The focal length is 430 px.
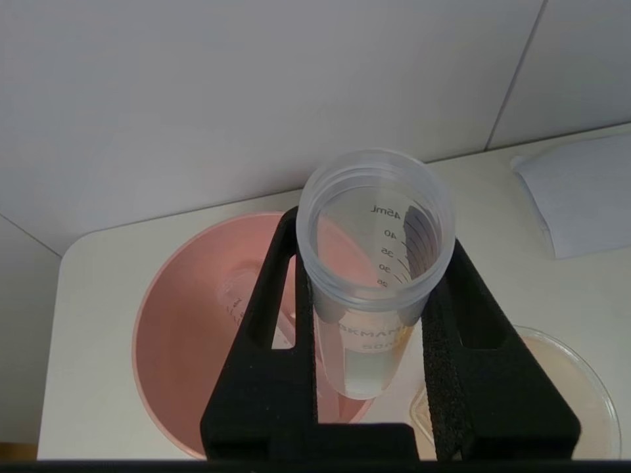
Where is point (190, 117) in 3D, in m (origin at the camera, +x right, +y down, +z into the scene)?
(-0.082, -0.079, 0.281)

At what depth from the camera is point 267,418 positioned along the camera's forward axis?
0.220 feet

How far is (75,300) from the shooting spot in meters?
0.341

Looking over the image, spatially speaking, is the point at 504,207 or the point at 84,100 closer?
the point at 84,100

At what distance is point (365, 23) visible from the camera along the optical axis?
0.246 metres

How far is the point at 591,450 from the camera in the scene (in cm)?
18.3

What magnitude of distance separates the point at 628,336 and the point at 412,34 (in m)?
0.257

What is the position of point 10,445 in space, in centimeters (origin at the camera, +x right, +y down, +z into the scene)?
(-70.7, 48.6, 99.4)

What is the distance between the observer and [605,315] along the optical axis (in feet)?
0.991

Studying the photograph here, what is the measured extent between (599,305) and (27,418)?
867mm

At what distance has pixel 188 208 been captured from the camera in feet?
1.199

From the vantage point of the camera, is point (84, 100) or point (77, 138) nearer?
point (84, 100)

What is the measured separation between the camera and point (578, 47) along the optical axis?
295mm

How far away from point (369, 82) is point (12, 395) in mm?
683

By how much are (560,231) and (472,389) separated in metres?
0.316

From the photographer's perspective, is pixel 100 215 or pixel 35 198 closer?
pixel 35 198

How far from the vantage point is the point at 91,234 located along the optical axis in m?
0.368
